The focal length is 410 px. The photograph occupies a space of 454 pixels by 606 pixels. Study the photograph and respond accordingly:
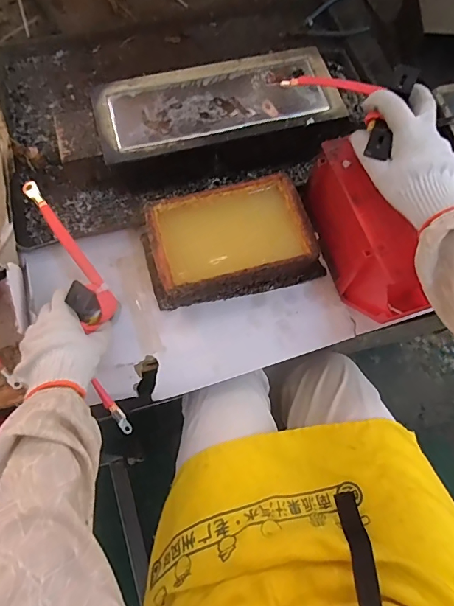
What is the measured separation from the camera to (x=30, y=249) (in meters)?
0.558

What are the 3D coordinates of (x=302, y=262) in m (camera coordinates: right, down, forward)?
(0.094, -0.051, 0.515)

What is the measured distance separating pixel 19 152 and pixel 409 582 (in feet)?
2.330

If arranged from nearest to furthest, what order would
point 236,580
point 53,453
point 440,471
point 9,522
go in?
point 9,522
point 53,453
point 236,580
point 440,471

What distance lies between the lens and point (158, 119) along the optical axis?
1.853ft

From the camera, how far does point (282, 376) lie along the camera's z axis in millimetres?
685

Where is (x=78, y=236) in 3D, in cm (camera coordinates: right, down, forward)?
(-21.1, -9.5, 58.8)

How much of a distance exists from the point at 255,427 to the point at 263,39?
665 millimetres

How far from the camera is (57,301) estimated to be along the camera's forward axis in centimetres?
48.0

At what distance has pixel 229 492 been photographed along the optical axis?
0.484m

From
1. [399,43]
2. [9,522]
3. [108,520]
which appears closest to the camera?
[9,522]

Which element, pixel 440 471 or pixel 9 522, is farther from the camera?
pixel 440 471

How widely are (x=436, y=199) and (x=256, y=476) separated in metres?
0.371

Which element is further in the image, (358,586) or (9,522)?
(358,586)

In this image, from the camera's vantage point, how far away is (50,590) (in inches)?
10.32

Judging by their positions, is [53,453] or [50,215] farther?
[50,215]

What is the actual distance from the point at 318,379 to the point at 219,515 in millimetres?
248

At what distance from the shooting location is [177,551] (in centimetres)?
45.8

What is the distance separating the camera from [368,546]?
1.397ft

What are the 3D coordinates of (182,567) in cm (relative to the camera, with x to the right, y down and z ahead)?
(-4.8, 28.4, 44.5)

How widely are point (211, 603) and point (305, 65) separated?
69.7cm

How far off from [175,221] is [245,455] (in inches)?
12.17

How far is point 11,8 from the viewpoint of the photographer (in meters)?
0.771
